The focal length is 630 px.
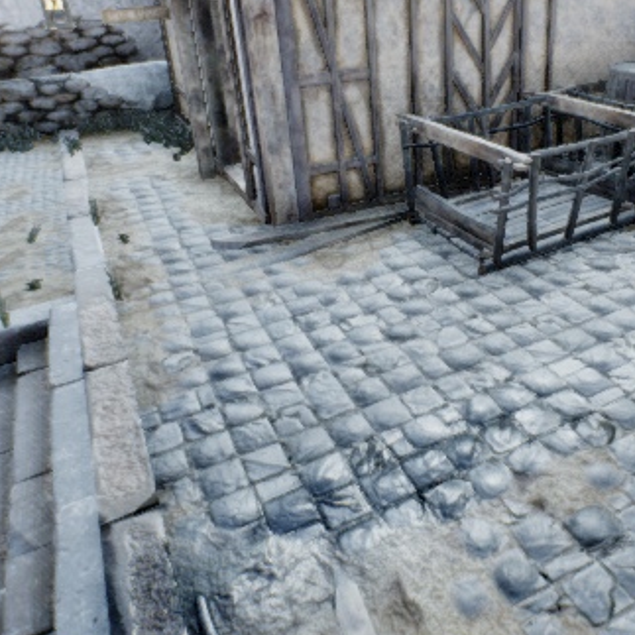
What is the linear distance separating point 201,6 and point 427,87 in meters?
2.88

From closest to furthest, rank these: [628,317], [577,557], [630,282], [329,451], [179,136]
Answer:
[577,557] → [329,451] → [628,317] → [630,282] → [179,136]

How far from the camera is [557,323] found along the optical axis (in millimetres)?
4545

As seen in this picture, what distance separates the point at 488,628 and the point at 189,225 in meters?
5.13

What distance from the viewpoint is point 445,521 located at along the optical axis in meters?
3.25

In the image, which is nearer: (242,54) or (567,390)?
(567,390)

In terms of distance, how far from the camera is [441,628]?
9.26ft

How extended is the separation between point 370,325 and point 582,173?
224 centimetres

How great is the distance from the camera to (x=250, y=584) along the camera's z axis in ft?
10.3

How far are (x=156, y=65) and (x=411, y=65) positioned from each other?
597 cm

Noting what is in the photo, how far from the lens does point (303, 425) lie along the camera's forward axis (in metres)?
3.99

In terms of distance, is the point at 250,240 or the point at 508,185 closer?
the point at 508,185

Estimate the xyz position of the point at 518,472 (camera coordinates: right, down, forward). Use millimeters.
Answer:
(1098, 815, 3437)

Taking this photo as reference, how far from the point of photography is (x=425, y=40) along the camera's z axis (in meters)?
5.99

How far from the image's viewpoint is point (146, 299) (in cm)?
557

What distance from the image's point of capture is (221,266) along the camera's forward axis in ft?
19.5

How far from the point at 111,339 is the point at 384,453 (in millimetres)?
2354

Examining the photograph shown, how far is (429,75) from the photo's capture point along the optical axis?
244 inches

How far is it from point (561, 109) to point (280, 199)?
3.10 metres

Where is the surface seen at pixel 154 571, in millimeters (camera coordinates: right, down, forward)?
(-702, 1109, 3223)

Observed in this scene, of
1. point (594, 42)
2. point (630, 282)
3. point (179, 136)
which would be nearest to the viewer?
point (630, 282)

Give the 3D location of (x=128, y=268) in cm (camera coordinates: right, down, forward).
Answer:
(-169, -51, 612)

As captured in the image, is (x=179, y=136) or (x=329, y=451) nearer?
(x=329, y=451)
